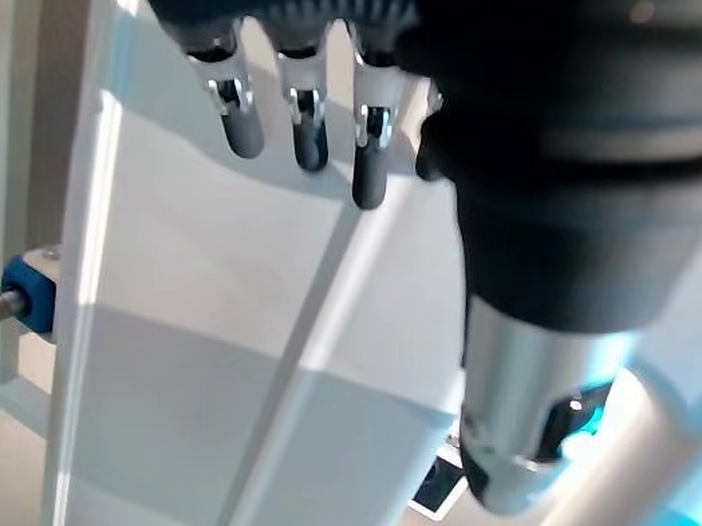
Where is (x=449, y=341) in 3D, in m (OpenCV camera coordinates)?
(0.042, 0.034, 0.174)

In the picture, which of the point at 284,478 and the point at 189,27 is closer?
the point at 189,27

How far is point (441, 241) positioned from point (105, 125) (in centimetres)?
16.9

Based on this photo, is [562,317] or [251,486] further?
[251,486]

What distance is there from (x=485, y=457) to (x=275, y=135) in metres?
0.150

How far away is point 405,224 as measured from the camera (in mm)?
171

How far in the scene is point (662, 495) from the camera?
14.8cm

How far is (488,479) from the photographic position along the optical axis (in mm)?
84

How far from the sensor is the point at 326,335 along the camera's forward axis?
0.191m

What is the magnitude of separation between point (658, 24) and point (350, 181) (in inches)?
5.36

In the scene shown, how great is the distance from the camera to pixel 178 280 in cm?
21.4

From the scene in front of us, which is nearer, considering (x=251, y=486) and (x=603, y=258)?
(x=603, y=258)

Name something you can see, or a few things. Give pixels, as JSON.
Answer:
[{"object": "metal rod", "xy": [16, 304]}, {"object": "white board", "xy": [224, 395]}]

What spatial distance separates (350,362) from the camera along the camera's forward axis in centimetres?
19.0

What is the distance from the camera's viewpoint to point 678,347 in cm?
14.2

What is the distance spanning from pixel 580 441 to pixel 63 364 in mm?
292

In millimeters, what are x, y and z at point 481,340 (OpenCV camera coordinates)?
(23, 13, 71)

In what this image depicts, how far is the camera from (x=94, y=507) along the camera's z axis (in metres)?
0.276
